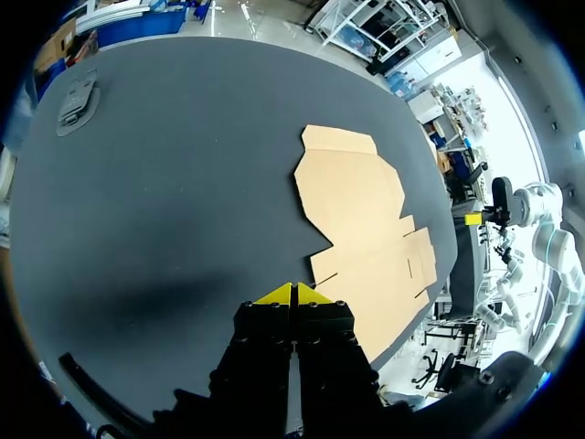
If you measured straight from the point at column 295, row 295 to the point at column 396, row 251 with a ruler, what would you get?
approx 293 mm
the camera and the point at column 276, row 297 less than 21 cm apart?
Yes.
